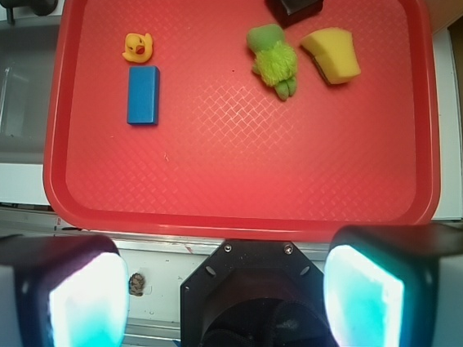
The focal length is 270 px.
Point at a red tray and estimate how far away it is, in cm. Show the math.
Location: (238, 191)
Opposite edges: (53, 91), (436, 105)
Span in the image = √((436 - 53)² + (105 - 91)²) = 383 px
Real span ≈ 41.5 cm
Distance = focal length · real span / span in the image = 270 · 41.5 / 383 = 29.3 cm
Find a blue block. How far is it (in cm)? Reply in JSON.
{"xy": [144, 95], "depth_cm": 28.1}
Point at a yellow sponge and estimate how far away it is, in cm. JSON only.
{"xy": [333, 55], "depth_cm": 26.2}
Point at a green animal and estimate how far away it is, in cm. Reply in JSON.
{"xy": [273, 58], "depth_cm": 26.2}
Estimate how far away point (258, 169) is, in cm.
28.5
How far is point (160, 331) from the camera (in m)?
0.284
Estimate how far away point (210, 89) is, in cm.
29.4
